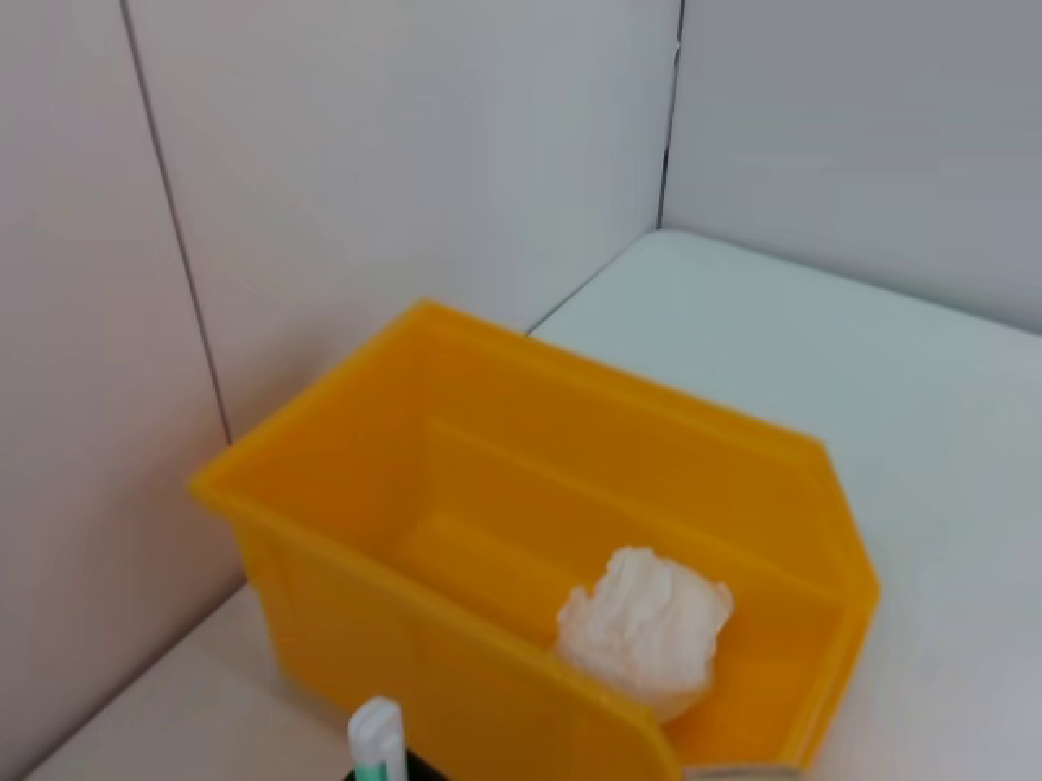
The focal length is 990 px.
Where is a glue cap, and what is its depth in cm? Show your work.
Position in the image: (376, 734)
Edges: (348, 741), (402, 737)
Size in pixels = √((402 - 348)² + (741 - 737)²) = 54 px
True size ≈ 1.4 cm
Depth = focal length × true size / size in pixels = 990 × 1.4 / 54 = 25.7 cm
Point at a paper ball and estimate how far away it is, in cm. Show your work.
Position in the image: (645, 630)
Edges: (589, 589), (712, 665)
Size in pixels = √((712 - 589)² + (665 - 589)²) = 145 px
True size ≈ 5.4 cm
Depth = focal length × true size / size in pixels = 990 × 5.4 / 145 = 36.9 cm
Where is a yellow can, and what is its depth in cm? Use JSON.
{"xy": [489, 487], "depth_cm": 45.5}
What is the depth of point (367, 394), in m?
0.409
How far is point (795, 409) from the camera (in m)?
0.550
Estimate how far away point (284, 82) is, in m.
0.378
